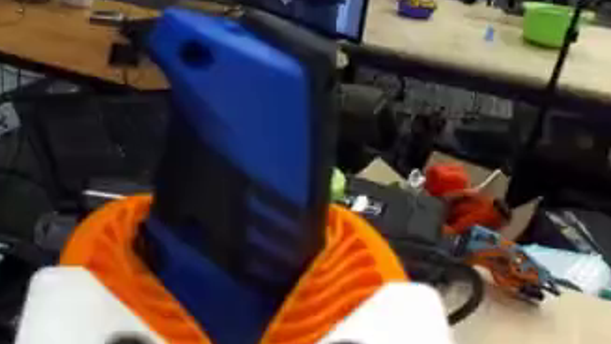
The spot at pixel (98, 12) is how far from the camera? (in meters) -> 1.836 meters
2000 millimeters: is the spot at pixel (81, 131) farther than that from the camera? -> no
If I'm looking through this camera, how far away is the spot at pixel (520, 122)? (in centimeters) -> 276.6 centimeters
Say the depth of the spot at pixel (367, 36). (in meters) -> 2.139 meters
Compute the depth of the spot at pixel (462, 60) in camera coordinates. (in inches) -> 81.0 inches
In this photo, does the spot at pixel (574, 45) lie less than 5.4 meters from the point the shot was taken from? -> yes
